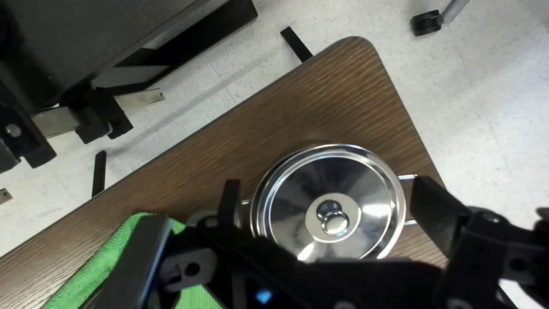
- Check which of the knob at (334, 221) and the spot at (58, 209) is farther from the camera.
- The spot at (58, 209)
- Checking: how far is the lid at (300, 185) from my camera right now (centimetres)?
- 20.9 centimetres
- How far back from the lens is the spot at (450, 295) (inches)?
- 2.9 inches
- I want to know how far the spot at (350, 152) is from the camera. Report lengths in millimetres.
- 204 millimetres
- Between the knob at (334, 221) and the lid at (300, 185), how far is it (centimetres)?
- 3.3 centimetres
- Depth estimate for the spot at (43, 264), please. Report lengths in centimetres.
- 26.5 centimetres
